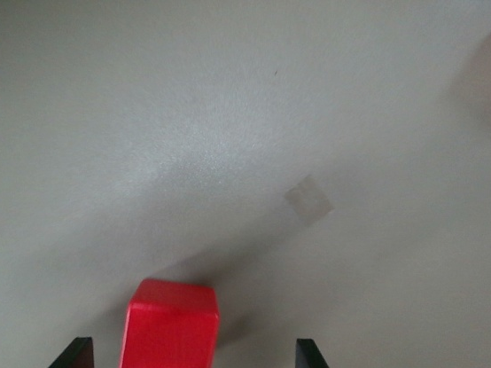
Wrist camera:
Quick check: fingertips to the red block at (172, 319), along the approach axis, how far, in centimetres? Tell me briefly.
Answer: The approach-axis offset between the TCP and the red block at (172, 319) is 2.0 centimetres.
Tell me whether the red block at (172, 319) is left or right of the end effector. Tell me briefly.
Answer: The red block at (172, 319) is positioned to the gripper's left.
